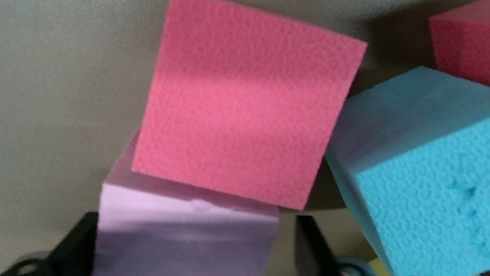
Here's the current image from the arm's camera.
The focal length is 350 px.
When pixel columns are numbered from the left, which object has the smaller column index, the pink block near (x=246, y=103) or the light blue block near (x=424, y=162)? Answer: the pink block
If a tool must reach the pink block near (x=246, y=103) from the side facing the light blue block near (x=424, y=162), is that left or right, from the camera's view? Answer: right
